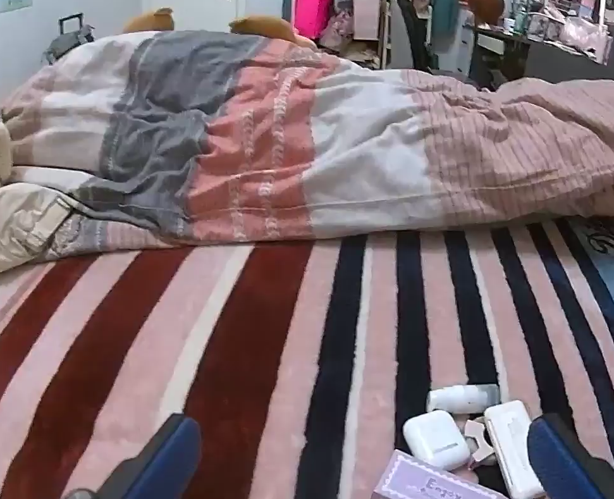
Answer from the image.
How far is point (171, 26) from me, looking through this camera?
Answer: 25.0 inches
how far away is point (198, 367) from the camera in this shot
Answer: 13.0 inches
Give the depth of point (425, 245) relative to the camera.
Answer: 19.4 inches
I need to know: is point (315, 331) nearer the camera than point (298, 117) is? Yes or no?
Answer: Yes
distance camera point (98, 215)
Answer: 19.2 inches
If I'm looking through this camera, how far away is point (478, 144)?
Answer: 17.7 inches
